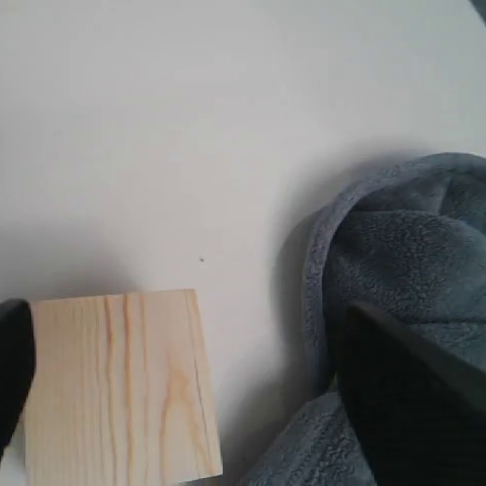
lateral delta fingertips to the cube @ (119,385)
2.7 centimetres to the left

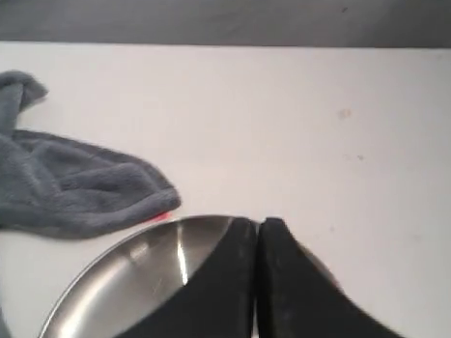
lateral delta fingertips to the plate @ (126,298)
10.7 centimetres to the left

